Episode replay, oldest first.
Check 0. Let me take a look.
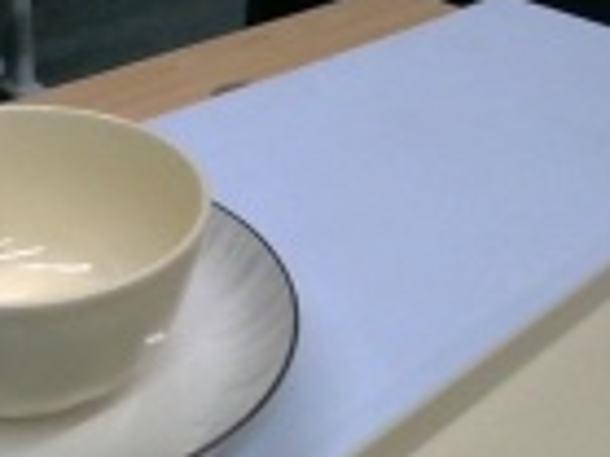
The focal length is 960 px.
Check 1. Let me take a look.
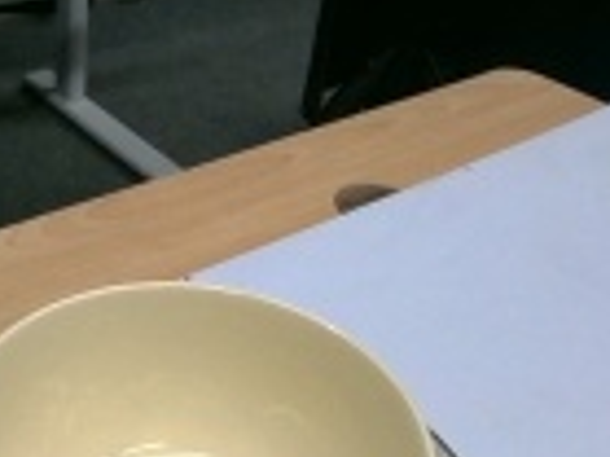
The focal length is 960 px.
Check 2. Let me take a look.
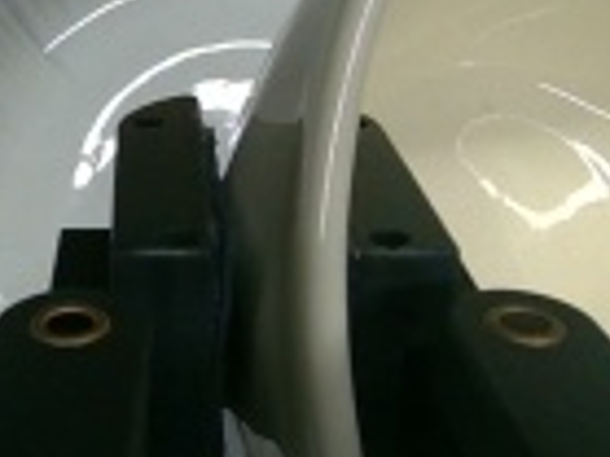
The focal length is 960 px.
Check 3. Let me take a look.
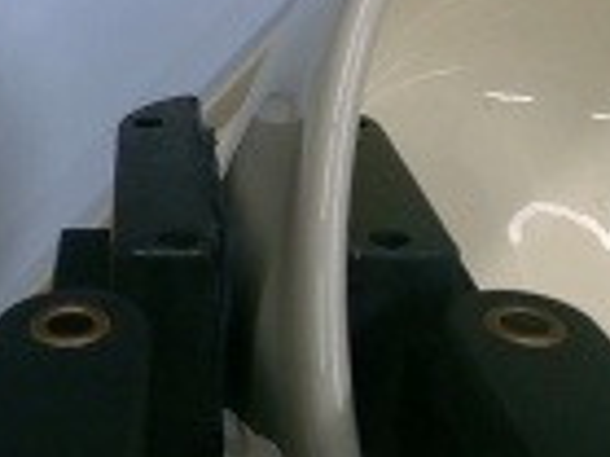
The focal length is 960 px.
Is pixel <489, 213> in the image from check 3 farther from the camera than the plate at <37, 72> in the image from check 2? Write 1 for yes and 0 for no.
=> 0
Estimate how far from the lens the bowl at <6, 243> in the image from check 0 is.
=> ~13.7 inches.
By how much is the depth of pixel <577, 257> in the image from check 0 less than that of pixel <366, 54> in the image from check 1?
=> 45.7 inches.
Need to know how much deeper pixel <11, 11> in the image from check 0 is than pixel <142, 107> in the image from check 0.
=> ~51.1 inches.
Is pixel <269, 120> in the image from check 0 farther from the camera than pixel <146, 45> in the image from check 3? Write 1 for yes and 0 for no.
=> 1
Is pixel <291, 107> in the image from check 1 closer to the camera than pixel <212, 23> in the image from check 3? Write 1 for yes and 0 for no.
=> 0
